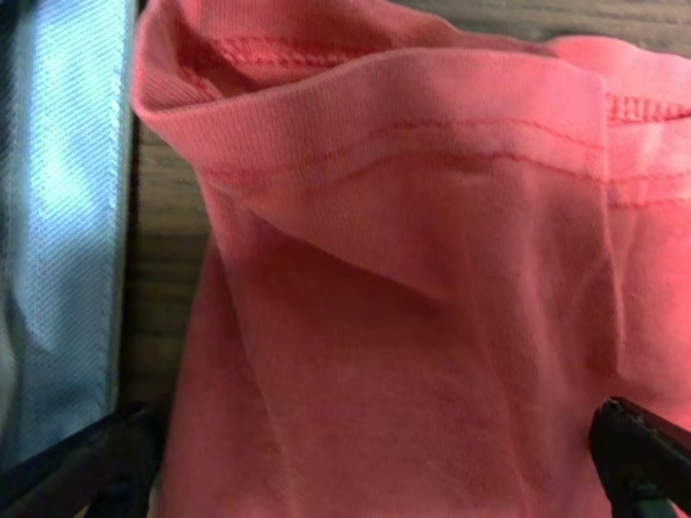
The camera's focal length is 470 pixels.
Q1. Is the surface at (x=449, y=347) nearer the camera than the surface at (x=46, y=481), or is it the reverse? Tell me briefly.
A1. The surface at (x=46, y=481), it seems.

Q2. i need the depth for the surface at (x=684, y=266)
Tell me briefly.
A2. The depth is 4.0 inches.

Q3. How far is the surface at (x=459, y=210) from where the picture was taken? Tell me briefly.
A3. 3.8 inches or so.

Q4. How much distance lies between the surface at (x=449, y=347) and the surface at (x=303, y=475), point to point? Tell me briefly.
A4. About 1.6 inches apart.

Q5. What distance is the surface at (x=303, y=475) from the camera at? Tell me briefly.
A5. It's about 3.8 inches away.

